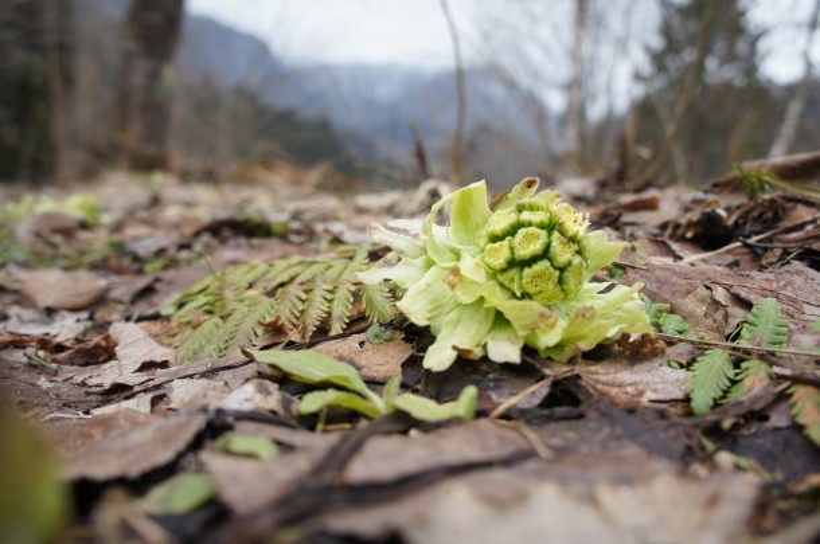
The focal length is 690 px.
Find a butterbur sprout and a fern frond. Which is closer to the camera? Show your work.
Butterbur sprout: at (508, 277), depth ≈ 21.9 cm
Fern frond: at (277, 301), depth ≈ 27.6 cm
Depths: 21.9 < 27.6
Answer: butterbur sprout
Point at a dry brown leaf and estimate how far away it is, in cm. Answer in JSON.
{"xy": [136, 449], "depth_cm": 16.3}
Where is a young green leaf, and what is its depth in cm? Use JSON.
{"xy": [312, 368], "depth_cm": 19.9}
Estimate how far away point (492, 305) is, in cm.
21.0
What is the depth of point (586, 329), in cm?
20.2
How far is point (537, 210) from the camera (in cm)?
22.9
